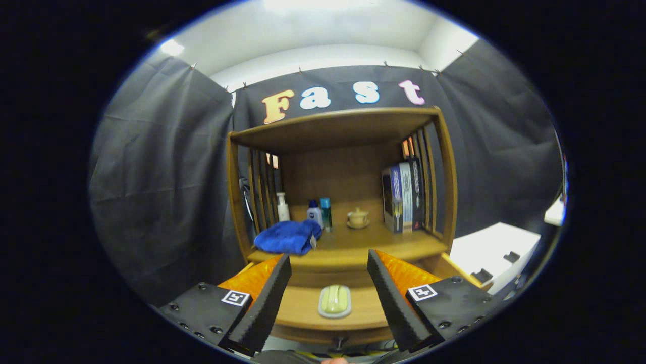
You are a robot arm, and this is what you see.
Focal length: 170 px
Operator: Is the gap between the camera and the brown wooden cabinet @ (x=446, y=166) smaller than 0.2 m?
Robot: No.
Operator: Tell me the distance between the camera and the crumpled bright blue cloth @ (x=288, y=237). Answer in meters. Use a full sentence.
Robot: The z-distance from the camera to the crumpled bright blue cloth @ (x=288, y=237) is 0.453 m.
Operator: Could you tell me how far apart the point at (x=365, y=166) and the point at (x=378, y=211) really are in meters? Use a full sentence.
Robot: Measured in 3D, the distance from the point at (x=365, y=166) to the point at (x=378, y=211) is 0.230 m.
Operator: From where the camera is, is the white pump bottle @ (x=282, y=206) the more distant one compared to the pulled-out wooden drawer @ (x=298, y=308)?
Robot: Yes.
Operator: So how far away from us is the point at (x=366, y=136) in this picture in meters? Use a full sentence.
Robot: The camera's distance to the point at (x=366, y=136) comes out to 0.564 m.
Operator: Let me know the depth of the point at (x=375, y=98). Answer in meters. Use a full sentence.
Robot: From the lens, the point at (x=375, y=98) is about 1.086 m away.
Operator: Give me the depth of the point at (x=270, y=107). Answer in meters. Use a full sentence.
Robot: Along the camera's viewing axis, the point at (x=270, y=107) is 1.244 m out.
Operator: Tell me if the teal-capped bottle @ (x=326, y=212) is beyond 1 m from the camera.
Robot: No.
